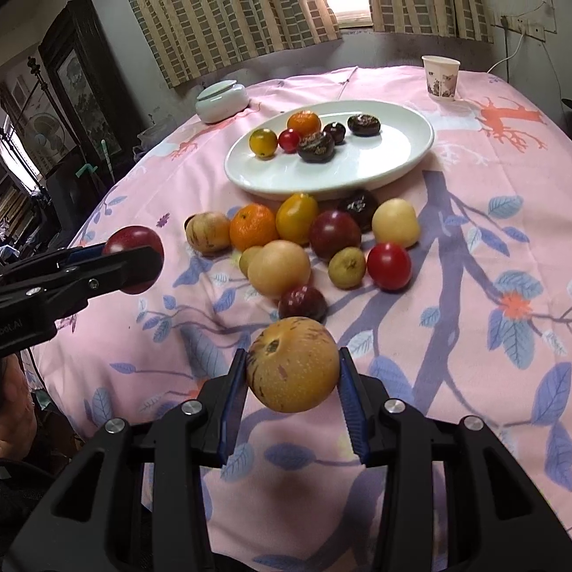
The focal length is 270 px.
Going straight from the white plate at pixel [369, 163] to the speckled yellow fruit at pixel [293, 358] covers ten inches.
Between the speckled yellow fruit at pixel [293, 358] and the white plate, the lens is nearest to the speckled yellow fruit.
